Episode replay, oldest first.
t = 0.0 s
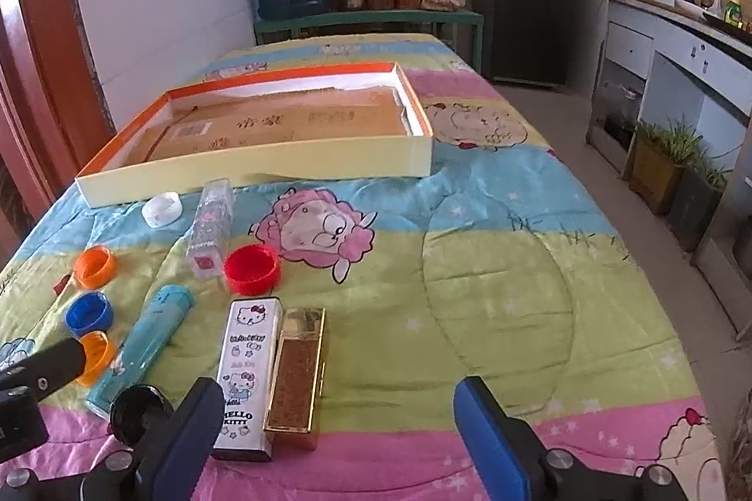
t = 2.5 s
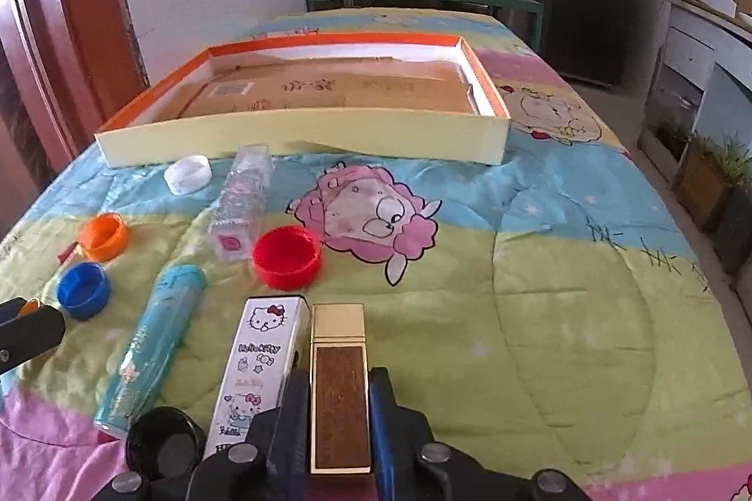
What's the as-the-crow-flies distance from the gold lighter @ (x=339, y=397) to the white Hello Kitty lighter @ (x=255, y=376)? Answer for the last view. 3.3 cm.
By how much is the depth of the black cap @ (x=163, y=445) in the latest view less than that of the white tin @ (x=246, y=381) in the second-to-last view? 3.1 cm.
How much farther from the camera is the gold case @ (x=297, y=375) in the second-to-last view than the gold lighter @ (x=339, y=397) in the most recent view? 3.6 cm.
